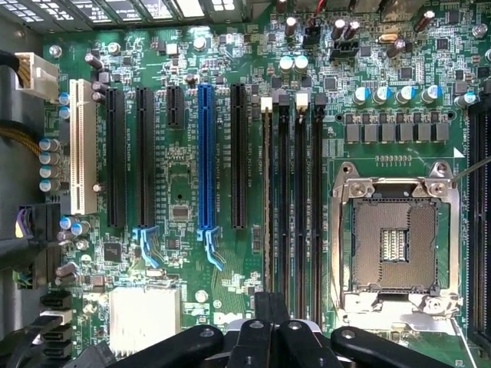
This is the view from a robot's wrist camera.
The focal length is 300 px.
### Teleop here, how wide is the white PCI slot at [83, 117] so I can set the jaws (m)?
roughly 0.016 m

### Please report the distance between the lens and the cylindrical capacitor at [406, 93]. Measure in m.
roughly 0.177 m

